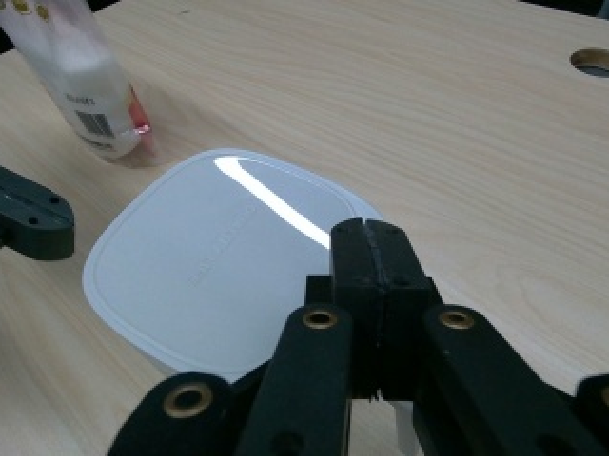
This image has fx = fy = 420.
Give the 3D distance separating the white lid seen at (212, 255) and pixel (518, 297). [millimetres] 185 mm
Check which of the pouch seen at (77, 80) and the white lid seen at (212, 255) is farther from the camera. the pouch
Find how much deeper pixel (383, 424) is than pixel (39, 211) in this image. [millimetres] 42 mm
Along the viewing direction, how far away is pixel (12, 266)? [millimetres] 288 mm
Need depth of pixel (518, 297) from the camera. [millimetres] 227 mm
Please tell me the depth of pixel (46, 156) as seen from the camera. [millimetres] 361 mm
